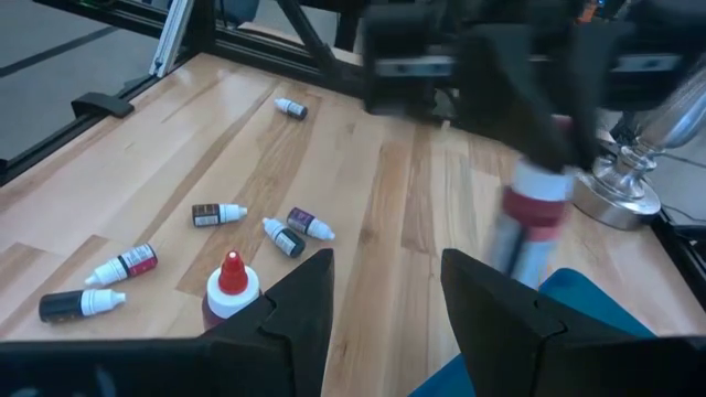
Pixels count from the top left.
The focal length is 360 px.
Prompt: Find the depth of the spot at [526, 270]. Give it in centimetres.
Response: 20.0 centimetres.

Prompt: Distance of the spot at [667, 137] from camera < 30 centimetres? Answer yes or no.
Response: No.

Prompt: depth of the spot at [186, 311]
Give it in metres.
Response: 0.273 metres.

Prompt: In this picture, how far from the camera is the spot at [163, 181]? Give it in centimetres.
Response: 36.2 centimetres.

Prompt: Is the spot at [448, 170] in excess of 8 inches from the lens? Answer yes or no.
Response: Yes.

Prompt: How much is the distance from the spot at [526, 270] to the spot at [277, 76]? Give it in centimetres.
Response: 49.6 centimetres.

